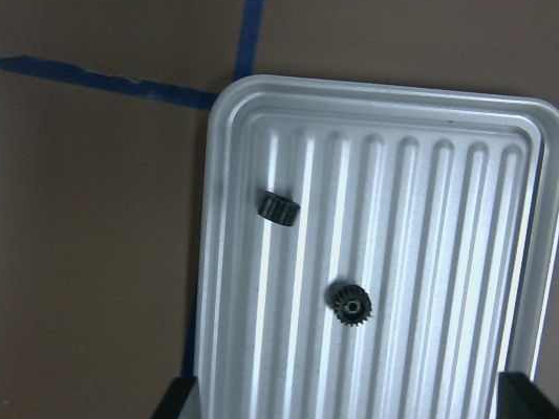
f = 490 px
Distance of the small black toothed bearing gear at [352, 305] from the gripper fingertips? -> The small black toothed bearing gear at [352, 305] sits 11.1 cm from the gripper's fingertips.
